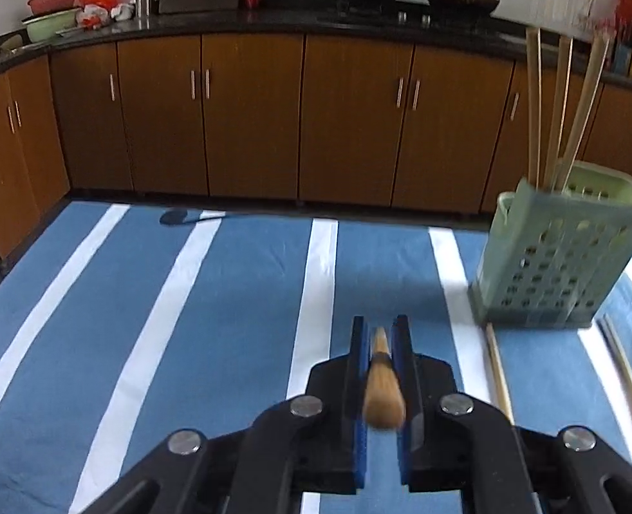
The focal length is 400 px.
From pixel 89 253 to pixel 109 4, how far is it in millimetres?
1838

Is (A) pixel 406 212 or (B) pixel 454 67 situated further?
(A) pixel 406 212

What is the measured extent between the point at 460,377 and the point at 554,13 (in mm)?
1966

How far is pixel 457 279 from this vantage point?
0.36 m

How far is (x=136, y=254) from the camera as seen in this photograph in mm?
379

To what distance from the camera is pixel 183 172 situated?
1.52 metres

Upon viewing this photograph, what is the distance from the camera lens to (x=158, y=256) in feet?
1.24

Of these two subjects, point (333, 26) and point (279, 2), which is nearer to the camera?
point (333, 26)

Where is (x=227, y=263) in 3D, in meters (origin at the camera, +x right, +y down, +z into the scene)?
(-0.085, 0.006, 0.374)

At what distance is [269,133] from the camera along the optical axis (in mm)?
1392

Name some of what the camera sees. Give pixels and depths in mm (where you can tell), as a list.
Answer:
- tablecloth (228, 328): 311 mm
- chopstick (382, 386)

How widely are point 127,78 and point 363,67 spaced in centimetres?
89.6

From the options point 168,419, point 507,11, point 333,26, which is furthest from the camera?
point 507,11

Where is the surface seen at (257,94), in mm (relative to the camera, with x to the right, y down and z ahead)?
(-219, -564, 1303)

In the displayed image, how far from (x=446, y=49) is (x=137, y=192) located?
138.9 cm

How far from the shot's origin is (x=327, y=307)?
13.15 inches

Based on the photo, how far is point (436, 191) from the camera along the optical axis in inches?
58.46

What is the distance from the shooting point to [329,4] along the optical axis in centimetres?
152.1
